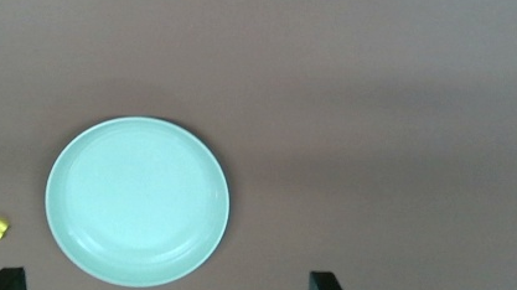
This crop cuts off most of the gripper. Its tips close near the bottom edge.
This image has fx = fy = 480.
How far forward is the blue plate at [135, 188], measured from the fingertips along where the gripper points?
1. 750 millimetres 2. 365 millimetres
2. 365 millimetres
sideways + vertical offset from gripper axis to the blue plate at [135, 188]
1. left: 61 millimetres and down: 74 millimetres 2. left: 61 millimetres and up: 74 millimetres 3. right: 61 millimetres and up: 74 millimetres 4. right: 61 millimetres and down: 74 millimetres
1. left: 61 millimetres and down: 74 millimetres
